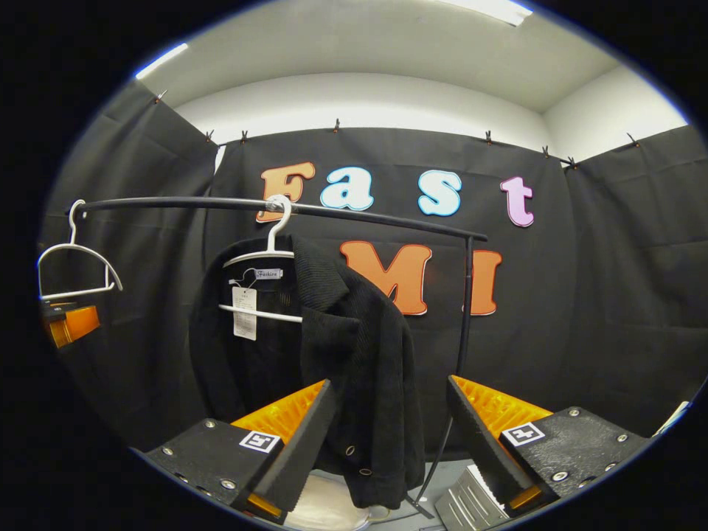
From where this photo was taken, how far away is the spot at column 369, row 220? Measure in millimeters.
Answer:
397 millimeters
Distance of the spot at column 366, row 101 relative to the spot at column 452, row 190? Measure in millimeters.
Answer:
896 millimeters
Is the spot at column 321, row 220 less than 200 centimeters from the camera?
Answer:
yes
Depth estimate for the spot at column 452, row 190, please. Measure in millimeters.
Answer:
960 millimeters
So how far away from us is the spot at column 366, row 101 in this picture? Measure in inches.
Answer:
44.5 inches
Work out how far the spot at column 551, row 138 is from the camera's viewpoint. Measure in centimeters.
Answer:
96.5 centimeters
